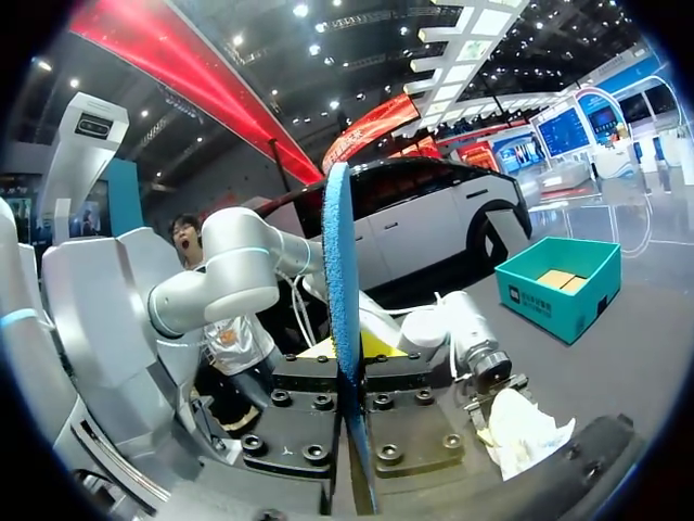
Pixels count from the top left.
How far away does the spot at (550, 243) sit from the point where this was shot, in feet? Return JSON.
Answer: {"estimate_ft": 2.1}
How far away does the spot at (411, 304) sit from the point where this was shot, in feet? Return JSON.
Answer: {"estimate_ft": 8.9}
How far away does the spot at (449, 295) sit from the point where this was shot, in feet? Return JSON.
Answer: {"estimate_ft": 1.7}
